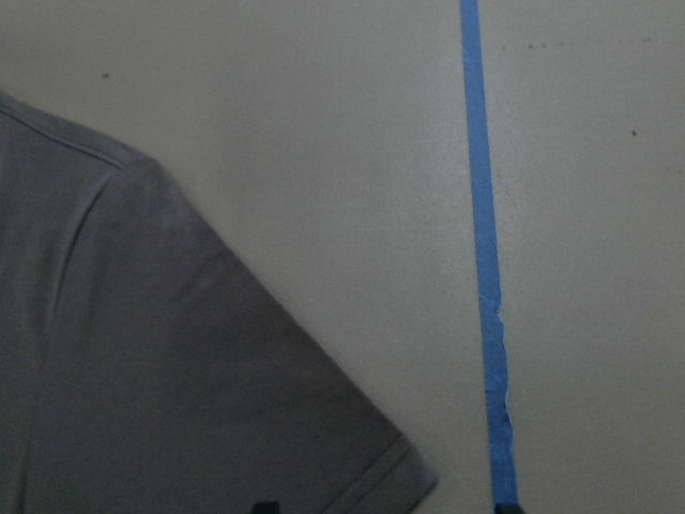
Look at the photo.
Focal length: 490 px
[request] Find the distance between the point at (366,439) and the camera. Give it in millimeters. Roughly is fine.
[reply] 211
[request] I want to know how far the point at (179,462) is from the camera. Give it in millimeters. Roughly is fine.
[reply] 216
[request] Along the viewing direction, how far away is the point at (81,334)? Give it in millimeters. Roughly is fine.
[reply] 242
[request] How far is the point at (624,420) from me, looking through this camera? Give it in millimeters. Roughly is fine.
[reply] 202
